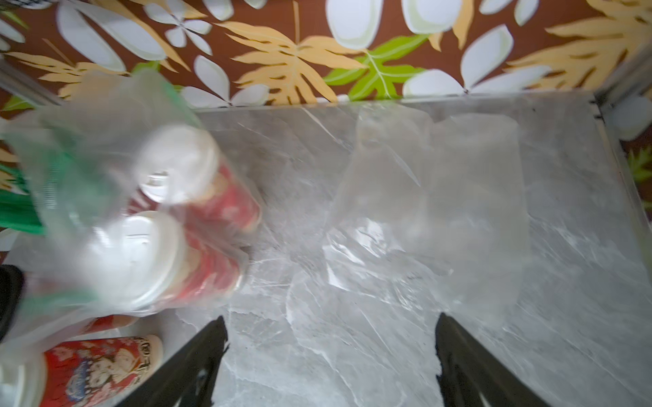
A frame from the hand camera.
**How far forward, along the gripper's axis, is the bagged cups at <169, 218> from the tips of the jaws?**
141 millimeters or so.

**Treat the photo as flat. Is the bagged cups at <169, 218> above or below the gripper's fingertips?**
The bagged cups at <169, 218> appears above the gripper's fingertips in the photo.

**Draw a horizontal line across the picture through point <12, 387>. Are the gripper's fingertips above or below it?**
The gripper's fingertips appear above point <12, 387> in the picture.

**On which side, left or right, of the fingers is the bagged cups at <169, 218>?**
Pretty sure it's left.

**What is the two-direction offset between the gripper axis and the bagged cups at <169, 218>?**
The gripper should go 162 millimeters to the left and 31 millimeters down.

